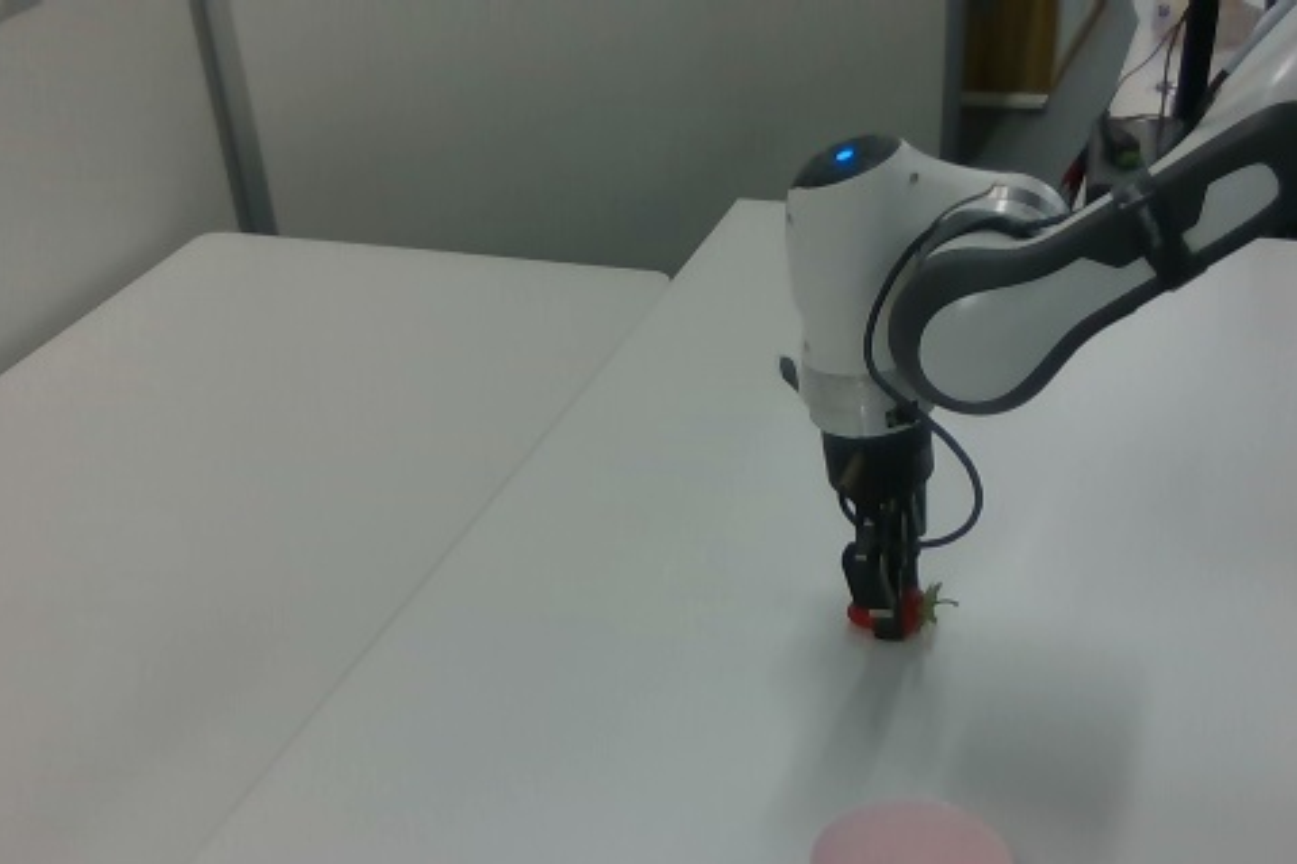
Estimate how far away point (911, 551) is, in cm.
122.3
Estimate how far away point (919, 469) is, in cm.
112.3
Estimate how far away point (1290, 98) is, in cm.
86.2
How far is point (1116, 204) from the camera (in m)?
0.897
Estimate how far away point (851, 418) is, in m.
1.086
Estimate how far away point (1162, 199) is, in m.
0.886
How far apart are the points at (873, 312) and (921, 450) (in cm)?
12.0
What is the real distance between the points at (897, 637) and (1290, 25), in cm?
48.6
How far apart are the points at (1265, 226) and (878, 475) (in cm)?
30.7
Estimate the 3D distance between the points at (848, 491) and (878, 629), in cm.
11.7
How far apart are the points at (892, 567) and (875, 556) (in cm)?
4.9
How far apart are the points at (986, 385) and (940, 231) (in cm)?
11.0
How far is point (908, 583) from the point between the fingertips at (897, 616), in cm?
2.8
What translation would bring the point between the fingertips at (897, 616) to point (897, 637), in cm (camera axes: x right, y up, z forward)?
-0.4, -1.6, -2.6
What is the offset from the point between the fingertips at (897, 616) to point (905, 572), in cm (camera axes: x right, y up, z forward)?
0.7, 3.2, 0.4
